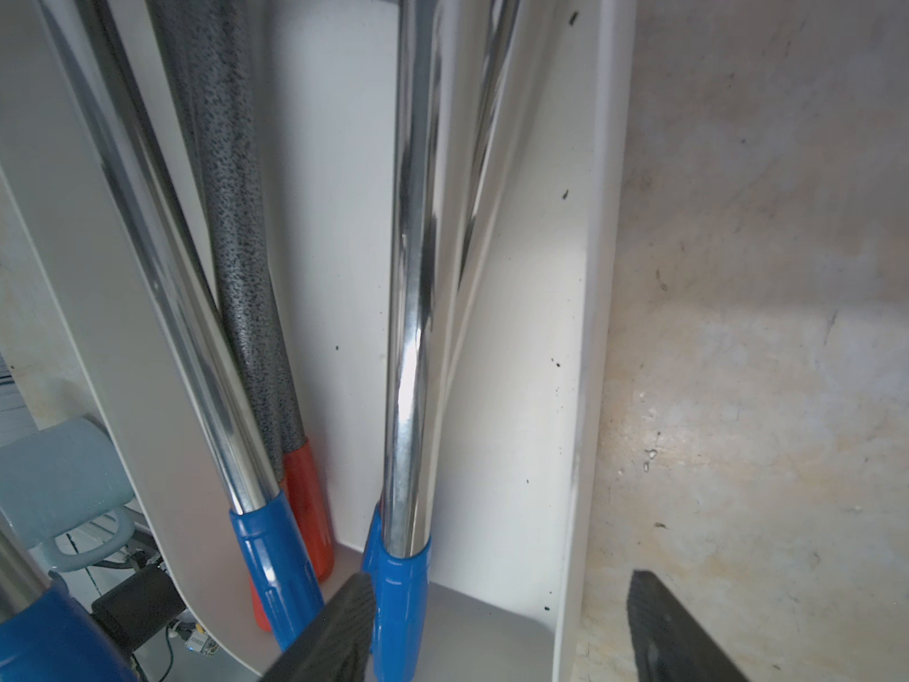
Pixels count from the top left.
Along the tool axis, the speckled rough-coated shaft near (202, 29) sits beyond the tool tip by 114 millimetres.
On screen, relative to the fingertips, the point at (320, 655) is lower.
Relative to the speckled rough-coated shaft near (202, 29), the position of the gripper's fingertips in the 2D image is lower.
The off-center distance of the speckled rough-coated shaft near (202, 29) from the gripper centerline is 114 millimetres to the left.
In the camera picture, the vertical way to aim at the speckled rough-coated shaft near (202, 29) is up.
